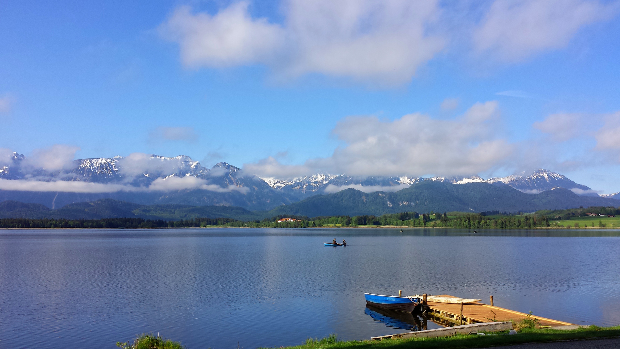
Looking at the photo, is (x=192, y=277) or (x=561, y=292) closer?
(x=561, y=292)

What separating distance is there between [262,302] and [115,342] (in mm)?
16354

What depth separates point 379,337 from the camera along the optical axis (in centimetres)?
2575

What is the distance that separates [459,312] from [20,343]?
114 feet

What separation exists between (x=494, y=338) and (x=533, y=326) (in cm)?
714

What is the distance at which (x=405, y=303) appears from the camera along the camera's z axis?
37719mm

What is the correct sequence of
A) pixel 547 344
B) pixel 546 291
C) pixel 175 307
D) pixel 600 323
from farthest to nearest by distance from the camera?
pixel 546 291 → pixel 175 307 → pixel 600 323 → pixel 547 344

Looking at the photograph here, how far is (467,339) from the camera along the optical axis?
22.0 meters

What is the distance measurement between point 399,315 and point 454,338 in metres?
16.0

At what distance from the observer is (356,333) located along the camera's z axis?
1227 inches

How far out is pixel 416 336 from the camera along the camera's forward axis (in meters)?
24.9

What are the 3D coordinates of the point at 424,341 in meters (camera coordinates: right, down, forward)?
(6.58, 9.61, 22.36)

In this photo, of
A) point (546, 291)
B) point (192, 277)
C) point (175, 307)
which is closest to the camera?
point (175, 307)

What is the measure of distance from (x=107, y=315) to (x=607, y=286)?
59570 mm

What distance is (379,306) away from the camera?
39.1m

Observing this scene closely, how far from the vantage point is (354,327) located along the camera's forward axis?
3284cm

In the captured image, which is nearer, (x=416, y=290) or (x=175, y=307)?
(x=175, y=307)

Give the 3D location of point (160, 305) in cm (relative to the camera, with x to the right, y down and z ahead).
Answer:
(-1574, 1380, 4091)

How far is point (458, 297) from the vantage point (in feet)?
145

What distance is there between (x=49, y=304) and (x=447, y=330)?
39926 mm

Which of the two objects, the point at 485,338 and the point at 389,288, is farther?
the point at 389,288

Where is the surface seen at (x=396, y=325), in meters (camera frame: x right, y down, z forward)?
(7.51, 13.19, 33.84)

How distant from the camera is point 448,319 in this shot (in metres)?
34.6
